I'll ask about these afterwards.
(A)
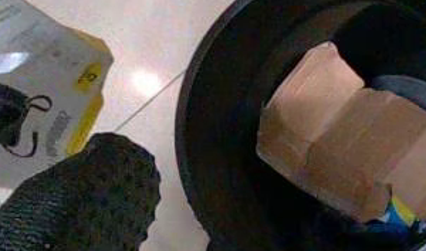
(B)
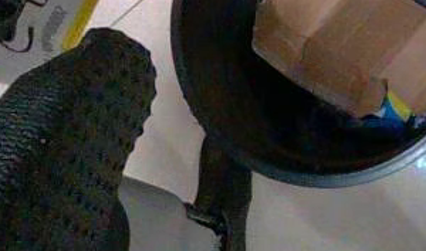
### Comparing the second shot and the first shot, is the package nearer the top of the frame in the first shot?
no

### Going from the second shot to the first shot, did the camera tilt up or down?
up

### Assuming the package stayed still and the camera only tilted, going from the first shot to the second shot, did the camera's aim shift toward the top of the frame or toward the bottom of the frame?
toward the bottom of the frame

